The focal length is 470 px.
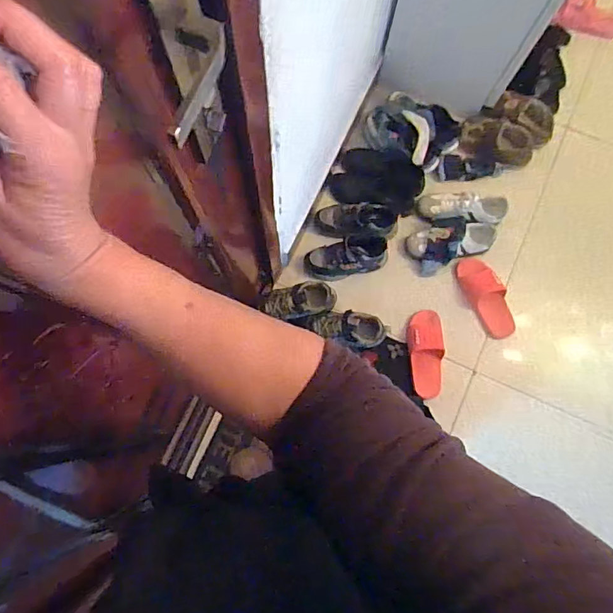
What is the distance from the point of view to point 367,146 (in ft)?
4.442

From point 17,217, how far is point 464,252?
1215mm

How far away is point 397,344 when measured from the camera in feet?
4.244

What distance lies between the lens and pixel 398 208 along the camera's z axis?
1334 mm

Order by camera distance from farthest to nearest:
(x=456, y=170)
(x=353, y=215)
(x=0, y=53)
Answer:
(x=456, y=170)
(x=353, y=215)
(x=0, y=53)

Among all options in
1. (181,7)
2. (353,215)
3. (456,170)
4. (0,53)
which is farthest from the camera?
(456,170)

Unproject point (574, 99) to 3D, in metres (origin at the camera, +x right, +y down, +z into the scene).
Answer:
(0.786, -0.609, 1.422)

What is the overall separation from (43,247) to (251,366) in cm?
13.8

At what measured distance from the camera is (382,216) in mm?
1260

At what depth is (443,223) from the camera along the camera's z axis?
126.9 cm

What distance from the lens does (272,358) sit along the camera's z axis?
0.300m

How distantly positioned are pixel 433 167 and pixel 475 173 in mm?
124

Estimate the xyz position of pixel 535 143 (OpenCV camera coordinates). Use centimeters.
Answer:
(61.7, -44.1, 130.1)

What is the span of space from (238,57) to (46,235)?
33.1cm

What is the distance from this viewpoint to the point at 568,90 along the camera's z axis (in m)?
1.487

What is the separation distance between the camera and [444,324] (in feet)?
4.235

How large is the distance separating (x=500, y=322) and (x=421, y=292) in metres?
0.226

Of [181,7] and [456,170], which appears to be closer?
[181,7]

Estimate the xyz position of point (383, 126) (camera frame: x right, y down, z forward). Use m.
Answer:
(0.215, -0.502, 1.320)

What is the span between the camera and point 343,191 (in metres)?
1.414

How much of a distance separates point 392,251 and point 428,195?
194 mm

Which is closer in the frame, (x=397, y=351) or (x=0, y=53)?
(x=0, y=53)

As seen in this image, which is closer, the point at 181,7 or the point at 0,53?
the point at 0,53
